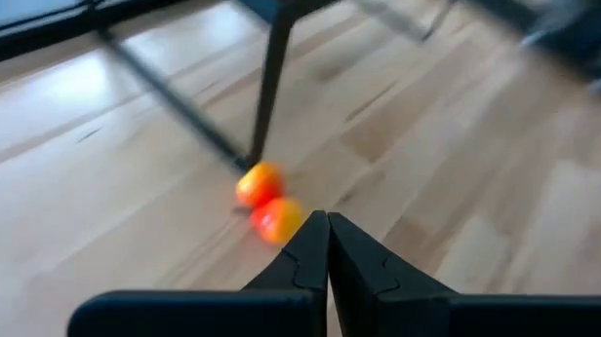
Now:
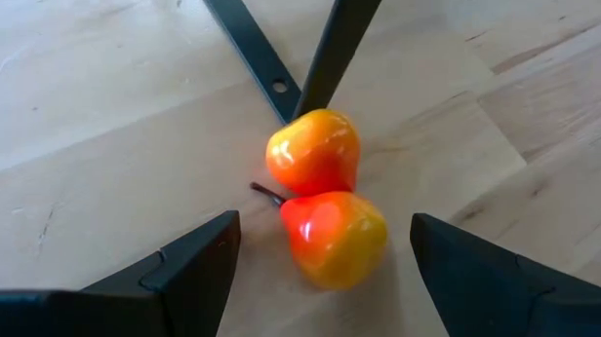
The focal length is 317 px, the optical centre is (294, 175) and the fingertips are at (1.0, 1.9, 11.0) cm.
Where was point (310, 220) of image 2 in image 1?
[266, 215]
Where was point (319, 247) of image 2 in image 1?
[272, 226]
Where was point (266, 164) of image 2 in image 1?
[238, 196]
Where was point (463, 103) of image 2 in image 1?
[332, 141]
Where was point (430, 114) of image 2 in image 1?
[316, 151]
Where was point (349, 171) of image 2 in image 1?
[279, 189]
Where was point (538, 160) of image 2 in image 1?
[377, 161]
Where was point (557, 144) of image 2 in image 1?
[385, 151]
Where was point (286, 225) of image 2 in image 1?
[255, 223]
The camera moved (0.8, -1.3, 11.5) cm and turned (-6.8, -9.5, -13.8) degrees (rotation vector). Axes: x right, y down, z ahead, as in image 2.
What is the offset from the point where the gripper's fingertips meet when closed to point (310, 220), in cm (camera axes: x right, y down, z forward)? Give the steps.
Match in image 1: (266, 215)
Lens distortion: small
With the camera's turn undone = (266, 215) rotated by (6.8, 9.5, 13.8) degrees = (314, 176)
Parallax in y = 176 - 220 = -44 px
Pixels from centre = 176 - 175 = 1 px
Depth = (focal length * move down - pixels from centre * move ahead) / parallax = (317 * (-1.3) - 1 * 11.5) / (-44) = (-412.1 - 11.5) / (-44) = -423.6 / (-44) = 9.6 cm
Right of the camera = (x - centre x) * depth / focal length = (310 - 294) * 9.6 / 317 = 0.5 cm
Down from the camera = (y - centre y) * depth / focal length = (220 - 175) * 9.6 / 317 = 1.4 cm
Offset = (right, down, depth) - fingertips = (0.5, 1.4, 9.6) - (1.0, 1.9, 11.0) = (-0.5, -0.5, -1.4) cm
If I closed now, would that point be between the fingertips? yes
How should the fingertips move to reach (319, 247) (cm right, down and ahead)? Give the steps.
Match in image 1: (272, 226)
Lens distortion: small
With the camera's turn undone = (272, 226) rotated by (6.8, 9.5, 13.8) degrees = (317, 188)
Parallax in y = 188 - 247 = -59 px
Pixels from centre = 188 - 175 = 13 px
Depth = (focal length * move down - pixels from centre * move ahead) / parallax = (317 * (-1.3) - 13 * 11.5) / (-59) = (-412.1 - 149.5) / (-59) = -561.6 / (-59) = 9.5 cm
Right of the camera = (x - centre x) * depth / focal length = (319 - 294) * 9.5 / 317 = 0.7 cm
Down from the camera = (y - centre y) * depth / focal length = (247 - 175) * 9.5 / 317 = 2.2 cm
Offset = (right, down, depth) - fingertips = (0.7, 2.2, 9.5) - (1.0, 1.9, 11.0) = (-0.3, 0.3, -1.5) cm
If I closed now, would that point be between the fingertips? yes
